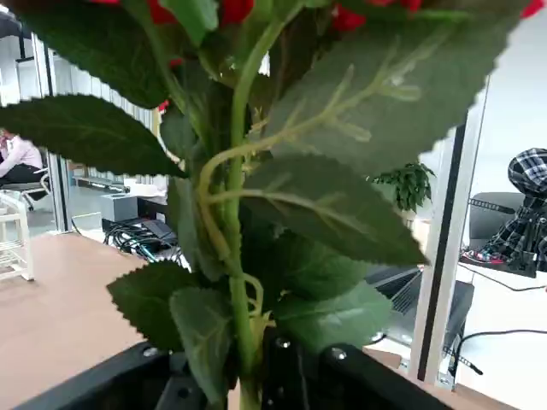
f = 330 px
Prompt: Would you say the spot at pixel (67, 178) sits under 0.8 m away from the camera? Return a boolean.
Response: false

Prompt: Given 0.82 m, is the spot at pixel (139, 229) nearer the camera than that? Return a boolean.
Response: false

Prompt: Tell me the distance from the viewpoint to the spot at pixel (167, 87). Answer in m. Leave out the unit.
Response: 0.084

Prompt: Measure how far the spot at pixel (367, 254) and the spot at pixel (123, 124) are from each other. Answer in m. Leave out the unit.
Response: 0.068

Prompt: Roughly how far is the spot at pixel (390, 260) from the spot at pixel (139, 229) in the actual scene (m)? Leave out the unit.
Response: 1.069

